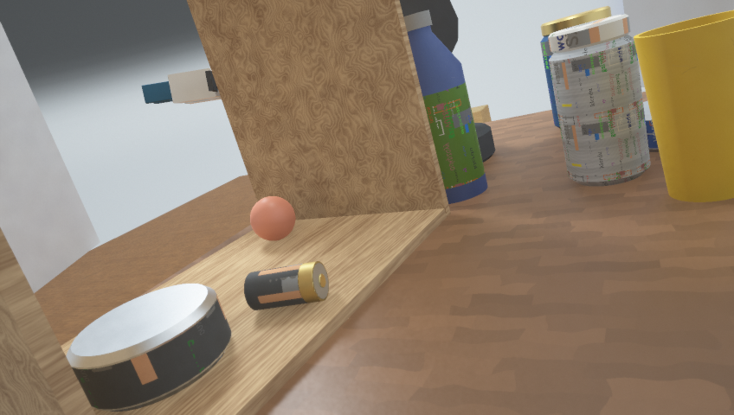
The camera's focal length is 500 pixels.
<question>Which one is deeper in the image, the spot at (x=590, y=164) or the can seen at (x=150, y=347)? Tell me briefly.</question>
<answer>Probably the spot at (x=590, y=164).</answer>
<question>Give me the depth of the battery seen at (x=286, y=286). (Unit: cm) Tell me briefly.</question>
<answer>That's 32.0cm.</answer>
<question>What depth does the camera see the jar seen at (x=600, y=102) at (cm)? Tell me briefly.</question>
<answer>Roughly 38.2cm.</answer>
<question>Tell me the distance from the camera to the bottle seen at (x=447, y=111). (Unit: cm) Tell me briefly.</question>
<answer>Maybe 44.8cm.</answer>
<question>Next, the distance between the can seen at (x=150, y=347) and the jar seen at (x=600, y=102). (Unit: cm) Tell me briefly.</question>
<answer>roughly 34.8cm</answer>
